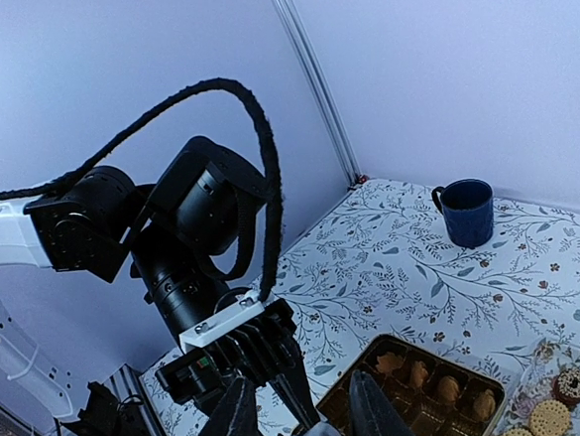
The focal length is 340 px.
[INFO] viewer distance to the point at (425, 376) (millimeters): 333
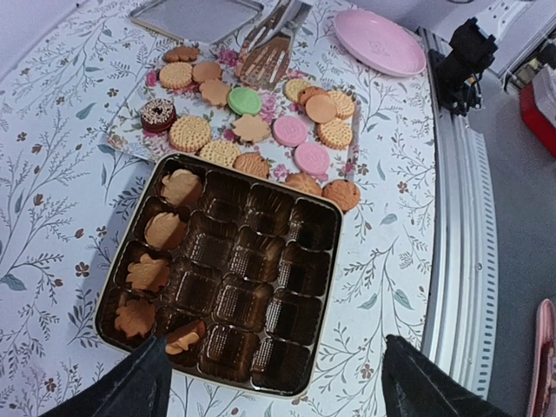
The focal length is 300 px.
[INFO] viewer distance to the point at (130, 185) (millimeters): 298
